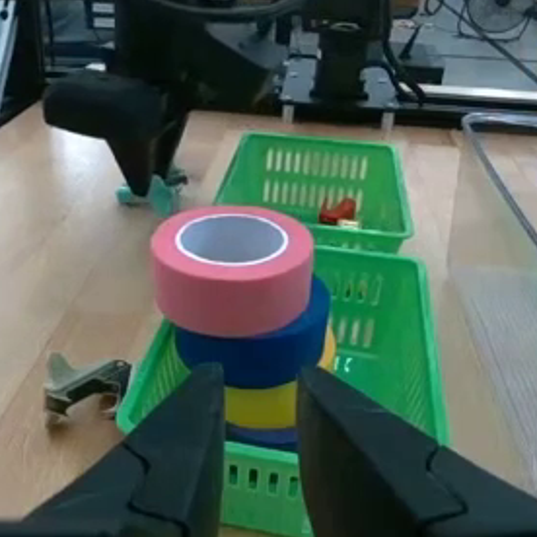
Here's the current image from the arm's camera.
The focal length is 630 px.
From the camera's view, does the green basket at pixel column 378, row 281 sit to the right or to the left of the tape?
right
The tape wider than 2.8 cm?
yes
